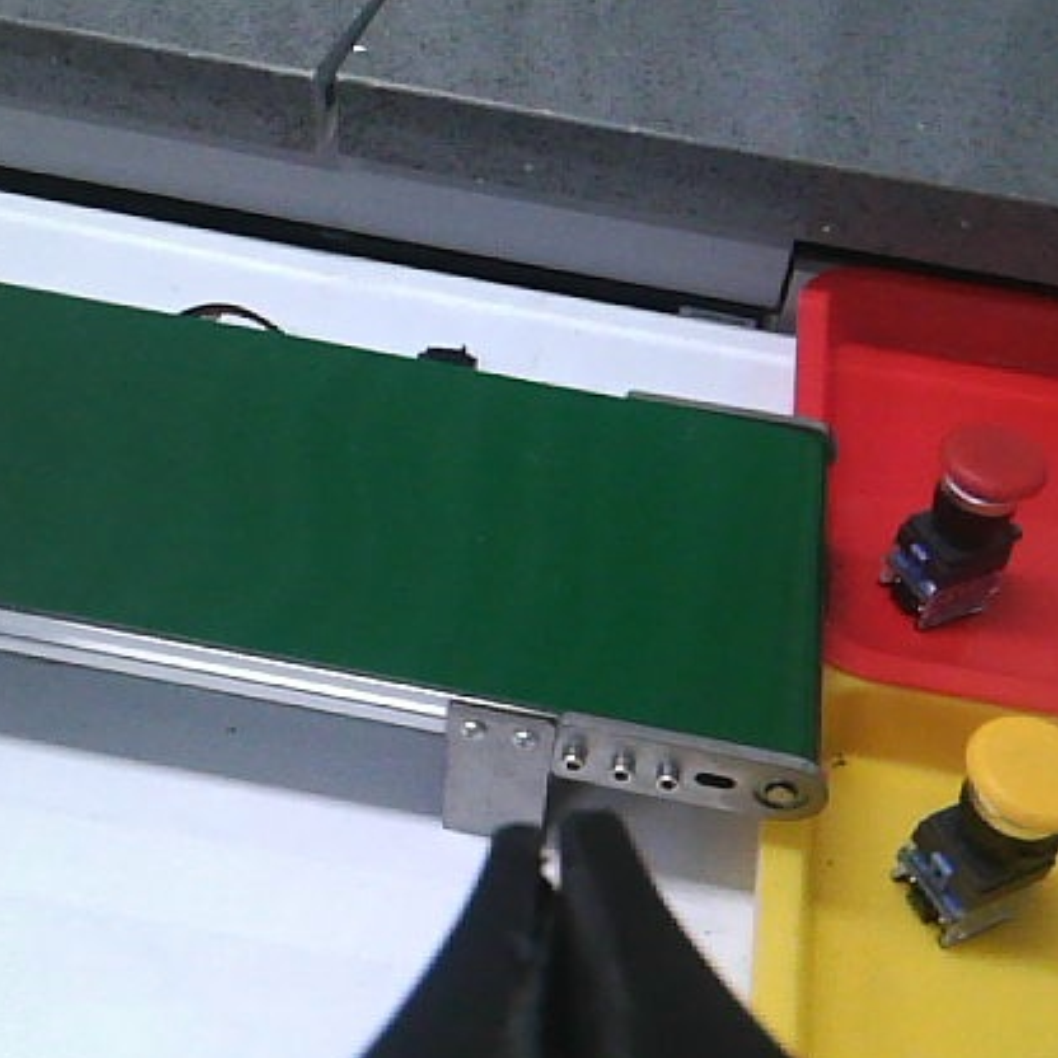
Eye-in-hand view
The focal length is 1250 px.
- the red button near (x=993, y=464)_width: 36mm
- the yellow button near (x=1031, y=776) compared to the red button near (x=993, y=464), nearer: the yellow button
- 3D distance between the red button near (x=993, y=464) and the yellow button near (x=1031, y=776): 133mm
